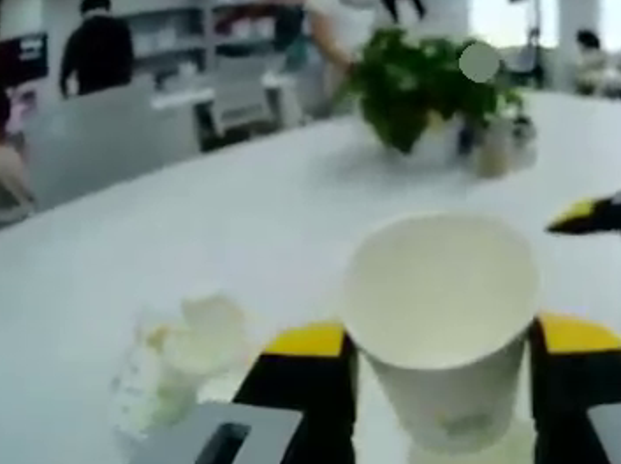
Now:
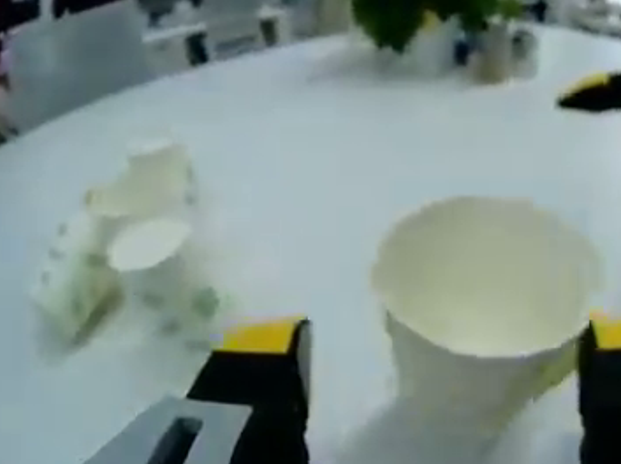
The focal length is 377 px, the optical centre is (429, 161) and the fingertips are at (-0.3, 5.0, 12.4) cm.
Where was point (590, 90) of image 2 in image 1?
[575, 219]
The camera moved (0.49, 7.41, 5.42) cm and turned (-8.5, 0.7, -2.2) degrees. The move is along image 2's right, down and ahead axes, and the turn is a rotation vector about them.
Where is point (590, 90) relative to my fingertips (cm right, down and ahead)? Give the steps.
Match in image 1: (575, 219)
Lens distortion: too large to triangulate
Depth by eye ≈ 27.4 cm
Right of the camera ≈ 12.7 cm
Down from the camera ≈ -5.6 cm
From the fingertips = (right, down, depth) − fingertips = (12.7, -5.6, 27.4) − (-0.3, 5.0, 12.4) = (13.0, -10.6, 15.0) cm
Would closing now pinch that exact spot? no
